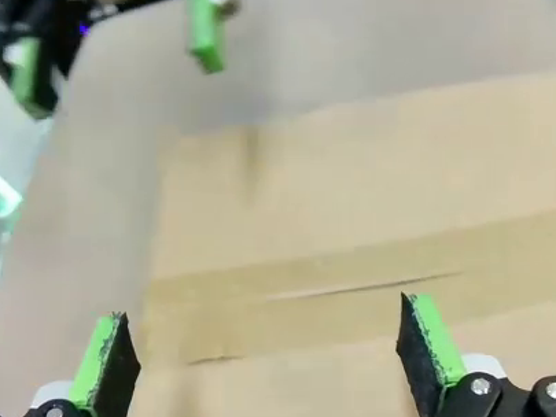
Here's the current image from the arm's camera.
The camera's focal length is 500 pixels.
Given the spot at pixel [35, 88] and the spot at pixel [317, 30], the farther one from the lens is the spot at pixel [317, 30].
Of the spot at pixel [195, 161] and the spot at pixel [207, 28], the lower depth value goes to the spot at pixel [207, 28].
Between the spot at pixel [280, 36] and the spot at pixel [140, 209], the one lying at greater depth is the spot at pixel [280, 36].
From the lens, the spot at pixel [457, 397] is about 9 centimeters away.
